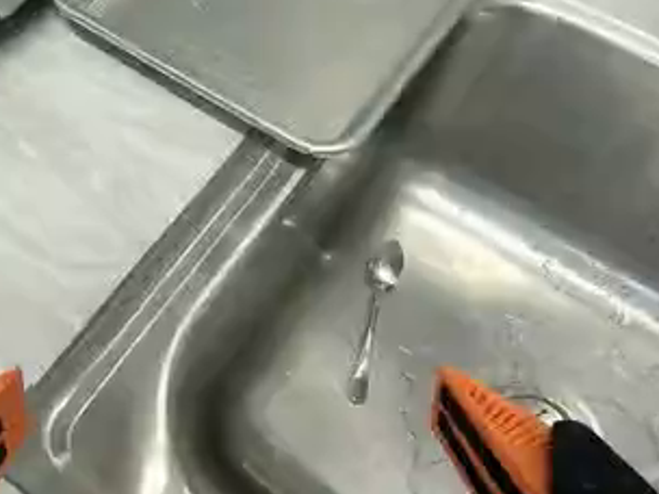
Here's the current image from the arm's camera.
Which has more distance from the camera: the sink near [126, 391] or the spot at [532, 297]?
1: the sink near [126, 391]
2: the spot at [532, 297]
2
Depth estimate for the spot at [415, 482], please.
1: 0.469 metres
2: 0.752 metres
1
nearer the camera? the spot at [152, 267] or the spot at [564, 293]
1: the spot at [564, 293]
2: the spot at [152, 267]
2
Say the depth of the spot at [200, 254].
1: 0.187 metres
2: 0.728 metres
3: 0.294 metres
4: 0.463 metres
3
